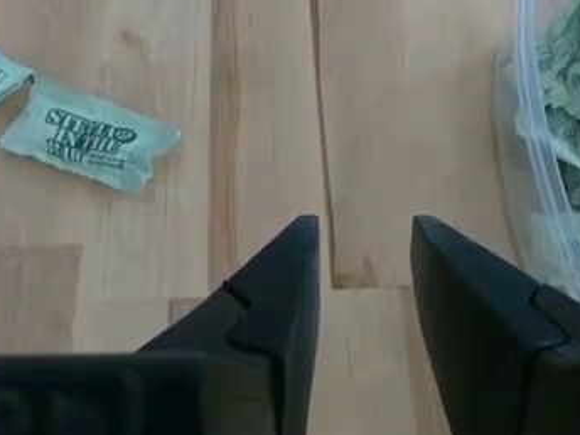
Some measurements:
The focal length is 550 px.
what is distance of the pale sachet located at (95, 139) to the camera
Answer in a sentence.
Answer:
The distance from the camera to the pale sachet located at (95, 139) is 20 cm.
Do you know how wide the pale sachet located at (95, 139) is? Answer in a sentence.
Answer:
A gripper closing on the pale sachet located at (95, 139) needs an opening of about 3 cm.
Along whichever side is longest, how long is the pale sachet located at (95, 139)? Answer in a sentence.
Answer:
The span of the pale sachet located at (95, 139) along its longest direction is 5 cm.
